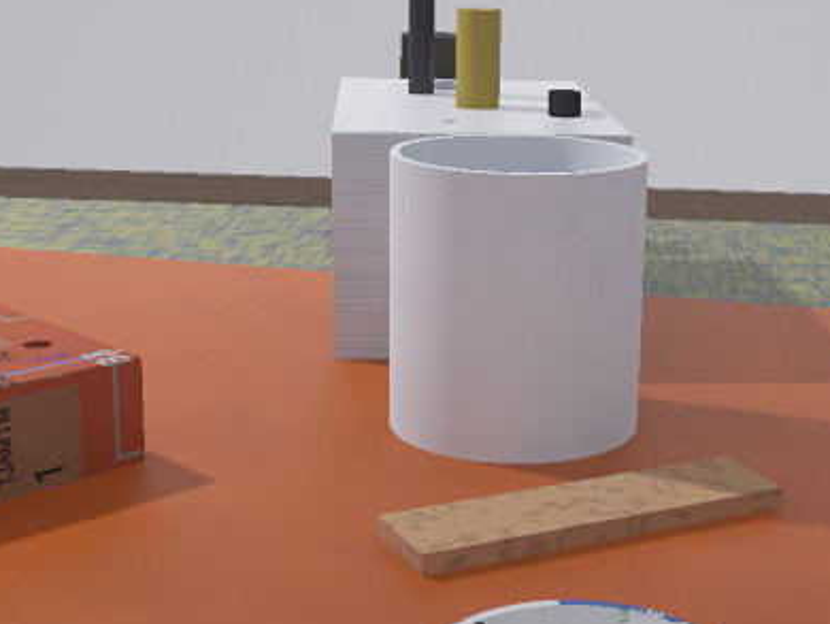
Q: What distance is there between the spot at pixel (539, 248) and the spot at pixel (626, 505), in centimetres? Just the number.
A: 6.6
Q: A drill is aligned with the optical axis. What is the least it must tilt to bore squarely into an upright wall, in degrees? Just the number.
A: 15
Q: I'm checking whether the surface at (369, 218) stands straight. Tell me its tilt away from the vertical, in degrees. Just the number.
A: 0
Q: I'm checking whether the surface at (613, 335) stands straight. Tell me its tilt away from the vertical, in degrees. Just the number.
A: 0
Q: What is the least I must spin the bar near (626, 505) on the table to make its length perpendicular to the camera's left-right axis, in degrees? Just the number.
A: 66
